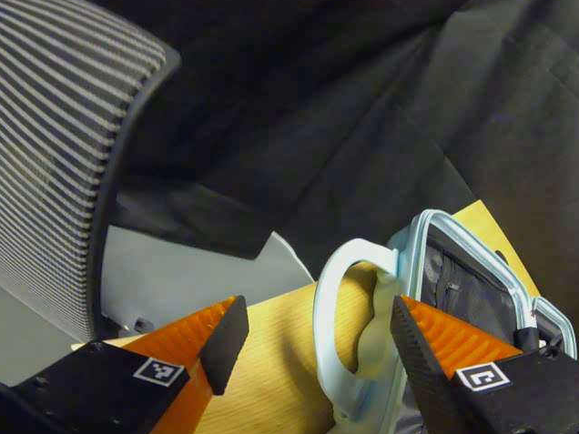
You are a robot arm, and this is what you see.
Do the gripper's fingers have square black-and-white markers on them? Yes, they do.
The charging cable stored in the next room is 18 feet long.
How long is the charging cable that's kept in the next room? The charging cable is 18 feet long.
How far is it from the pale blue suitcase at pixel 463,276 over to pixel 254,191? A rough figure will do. 26 inches.
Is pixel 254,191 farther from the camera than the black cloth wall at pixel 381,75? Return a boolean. True
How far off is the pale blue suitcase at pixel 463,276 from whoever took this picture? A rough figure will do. 10 inches.
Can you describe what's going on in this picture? A gripper with two orange-and-black fingers reaches toward the handle of an open, pale blue case resting on a yellowish wooden surface. Black fabric hangs behind it, and the striped mesh back of a chair fills the left side.
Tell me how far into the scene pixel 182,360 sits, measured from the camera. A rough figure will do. 3 inches.
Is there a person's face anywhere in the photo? No, there isn't.
